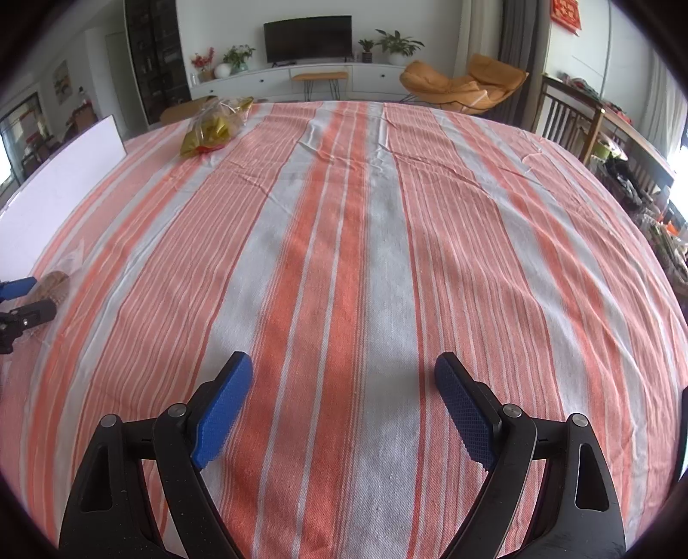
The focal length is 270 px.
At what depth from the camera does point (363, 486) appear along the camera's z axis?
0.079 m

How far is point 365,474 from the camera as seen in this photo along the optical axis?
0.268ft

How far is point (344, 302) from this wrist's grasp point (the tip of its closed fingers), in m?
0.028

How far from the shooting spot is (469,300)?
0.128 metres

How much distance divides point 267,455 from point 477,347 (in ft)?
0.342

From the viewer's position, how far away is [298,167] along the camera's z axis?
0.707ft

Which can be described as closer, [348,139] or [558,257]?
[558,257]

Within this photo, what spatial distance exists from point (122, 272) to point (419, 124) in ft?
1.209

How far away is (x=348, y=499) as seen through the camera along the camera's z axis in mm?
76

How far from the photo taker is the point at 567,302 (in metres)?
0.123

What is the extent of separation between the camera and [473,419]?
69 mm

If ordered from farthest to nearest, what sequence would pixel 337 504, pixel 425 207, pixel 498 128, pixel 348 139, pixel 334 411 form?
pixel 498 128 → pixel 348 139 → pixel 425 207 → pixel 334 411 → pixel 337 504

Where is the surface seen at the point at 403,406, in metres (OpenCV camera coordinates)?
(0.025, 0.049, 0.098)

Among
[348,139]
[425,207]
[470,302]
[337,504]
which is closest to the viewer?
[337,504]

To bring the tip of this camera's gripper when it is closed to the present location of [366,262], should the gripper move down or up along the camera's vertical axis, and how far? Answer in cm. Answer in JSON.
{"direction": "up", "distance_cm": 4.9}

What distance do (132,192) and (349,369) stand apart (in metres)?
0.315

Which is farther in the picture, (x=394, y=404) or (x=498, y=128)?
(x=498, y=128)

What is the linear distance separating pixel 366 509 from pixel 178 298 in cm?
14.2

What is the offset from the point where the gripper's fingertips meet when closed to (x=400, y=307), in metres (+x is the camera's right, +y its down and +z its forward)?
(0.028, -0.026, -0.002)

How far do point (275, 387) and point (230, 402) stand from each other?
24mm

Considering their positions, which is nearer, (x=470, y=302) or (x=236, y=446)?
(x=236, y=446)

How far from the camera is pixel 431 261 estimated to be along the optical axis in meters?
0.145

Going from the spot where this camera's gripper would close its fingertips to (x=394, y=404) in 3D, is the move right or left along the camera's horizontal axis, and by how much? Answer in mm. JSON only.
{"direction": "right", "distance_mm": 21}

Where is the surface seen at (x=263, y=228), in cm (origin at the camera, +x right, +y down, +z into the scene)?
(-5.1, -3.7, 16.6)

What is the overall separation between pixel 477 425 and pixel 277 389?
7.9cm

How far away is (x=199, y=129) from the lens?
9.02 inches

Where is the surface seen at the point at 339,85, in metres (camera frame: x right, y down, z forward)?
(-0.016, -1.812, 1.904)
